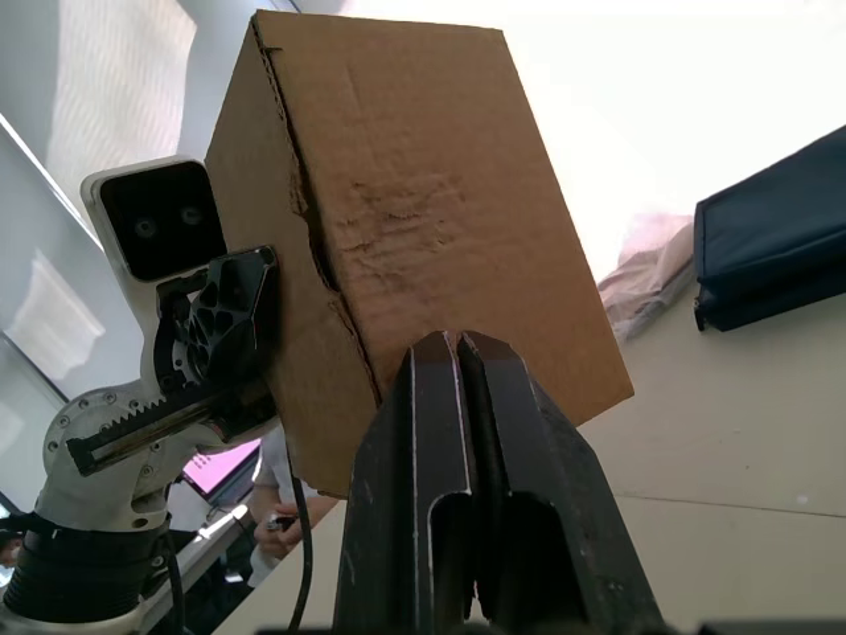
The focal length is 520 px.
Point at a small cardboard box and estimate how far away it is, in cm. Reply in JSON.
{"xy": [377, 152], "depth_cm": 11.0}
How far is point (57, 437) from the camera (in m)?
0.24
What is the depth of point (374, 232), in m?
0.11
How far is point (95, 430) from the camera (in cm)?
23.7
